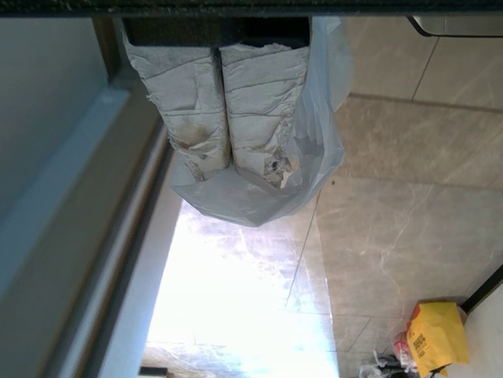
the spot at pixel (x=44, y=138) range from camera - 549 mm.
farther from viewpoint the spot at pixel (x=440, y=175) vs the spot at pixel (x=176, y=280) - The spot at pixel (x=176, y=280).
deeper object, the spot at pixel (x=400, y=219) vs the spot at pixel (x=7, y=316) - The spot at pixel (x=400, y=219).
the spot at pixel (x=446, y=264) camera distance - 1249 mm.
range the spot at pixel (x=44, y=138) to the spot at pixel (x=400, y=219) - 998 mm.
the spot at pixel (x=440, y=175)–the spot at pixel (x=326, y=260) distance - 512 mm.
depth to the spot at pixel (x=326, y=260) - 1263 mm.
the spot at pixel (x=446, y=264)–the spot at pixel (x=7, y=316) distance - 1344 mm.
